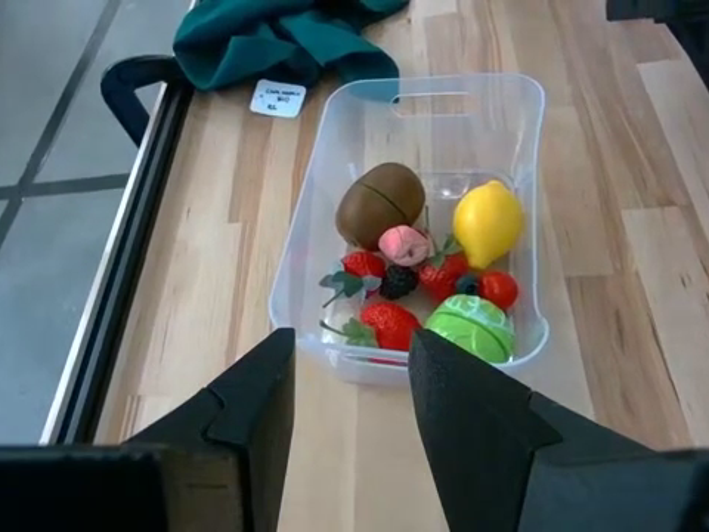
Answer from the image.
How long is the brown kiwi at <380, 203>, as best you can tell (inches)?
about 2.6 inches

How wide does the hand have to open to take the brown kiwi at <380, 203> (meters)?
about 0.040 meters

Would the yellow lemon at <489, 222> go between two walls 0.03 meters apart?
nope

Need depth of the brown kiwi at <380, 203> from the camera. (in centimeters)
about 31.4 centimeters

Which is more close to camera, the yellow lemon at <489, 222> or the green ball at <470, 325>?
the green ball

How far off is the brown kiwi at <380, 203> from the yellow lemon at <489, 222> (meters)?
about 0.069 meters

